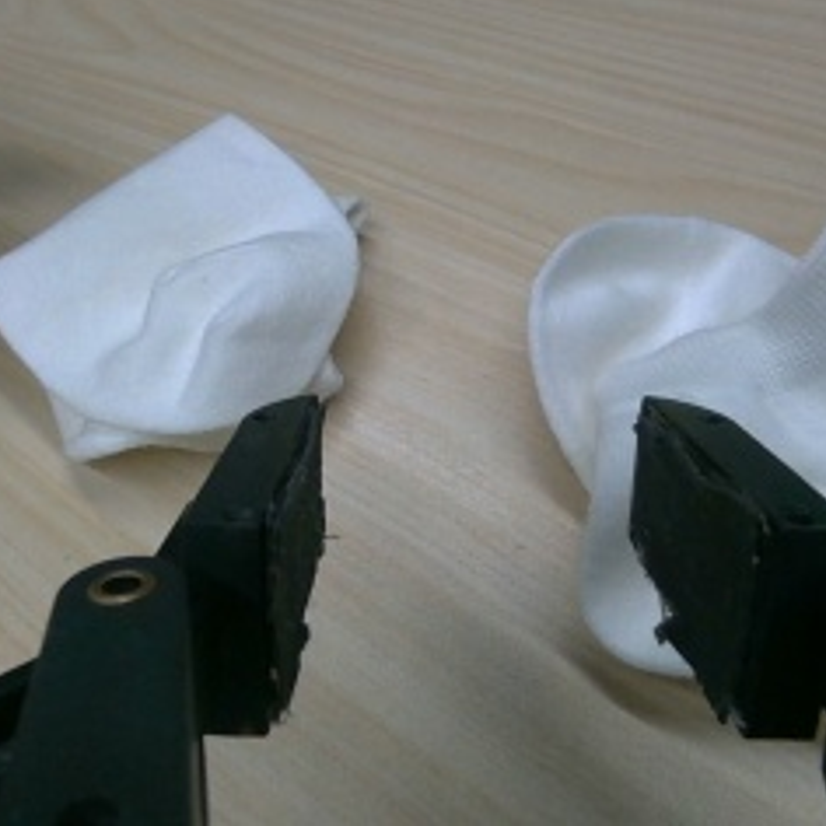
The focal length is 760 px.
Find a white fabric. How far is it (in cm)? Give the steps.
Position in the image: (169, 306)
Edge pixels: (49, 394), (344, 214)
Size in pixels = sqrt((344 - 49)**2 + (394 - 214)**2) = 346 px
Real size ~ 7.8 cm
Distance = focal length * real size / size in pixels = 760 * 7.8 / 346 = 17.1 cm
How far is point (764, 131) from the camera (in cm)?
21.2
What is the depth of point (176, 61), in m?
0.264
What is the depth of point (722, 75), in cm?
22.8
